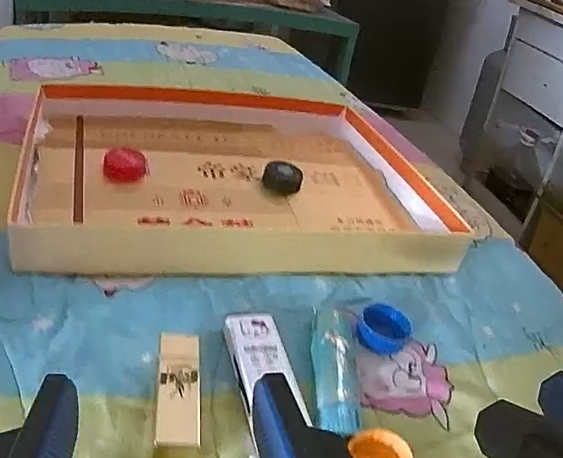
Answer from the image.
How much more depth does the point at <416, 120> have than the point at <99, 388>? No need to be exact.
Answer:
about 89 in
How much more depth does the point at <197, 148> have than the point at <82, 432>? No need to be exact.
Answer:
about 9 in
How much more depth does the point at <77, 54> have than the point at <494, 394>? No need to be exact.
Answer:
about 14 in
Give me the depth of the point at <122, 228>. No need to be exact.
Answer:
about 10 in
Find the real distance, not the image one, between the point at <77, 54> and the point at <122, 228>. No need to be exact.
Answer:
about 18 in
